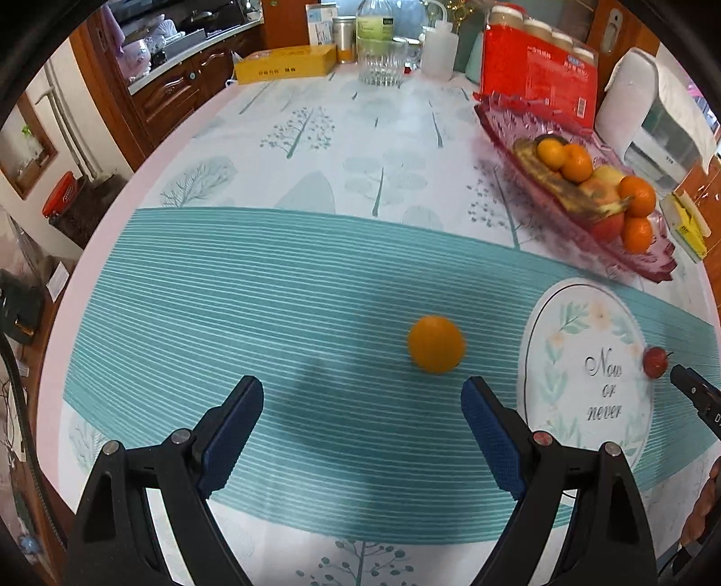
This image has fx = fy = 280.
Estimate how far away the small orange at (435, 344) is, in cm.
16.1
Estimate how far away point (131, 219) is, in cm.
22.7
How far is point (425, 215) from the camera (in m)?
0.220
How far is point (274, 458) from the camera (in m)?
0.144
